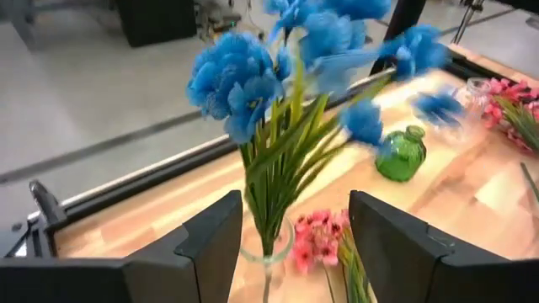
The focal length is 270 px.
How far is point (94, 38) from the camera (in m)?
2.41
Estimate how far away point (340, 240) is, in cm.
32.6
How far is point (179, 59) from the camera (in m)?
2.27
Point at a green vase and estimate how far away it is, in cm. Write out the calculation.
Pixel: (401, 156)
Endpoints: (391, 180), (414, 126)
Apparent span = sqrt((414 - 391)^2 + (180 - 126)^2) = 59 px
Actual span ≈ 8.8 cm
Depth = focal length * actual span / apparent span = 270 * 8.8 / 59 = 40.3 cm
